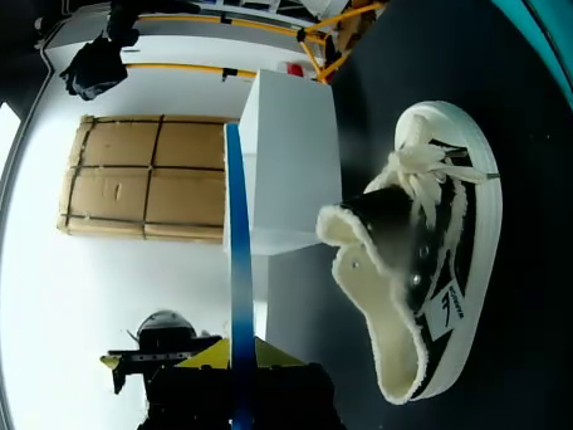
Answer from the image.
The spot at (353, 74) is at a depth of 39 cm.
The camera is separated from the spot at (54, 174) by 130 cm.
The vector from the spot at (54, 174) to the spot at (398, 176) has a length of 203 cm.
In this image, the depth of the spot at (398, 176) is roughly 17 cm.
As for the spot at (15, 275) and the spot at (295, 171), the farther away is the spot at (15, 275).
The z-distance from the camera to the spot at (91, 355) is 112 cm.
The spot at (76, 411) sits 95 cm from the camera.
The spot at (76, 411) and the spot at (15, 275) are 104 cm apart.
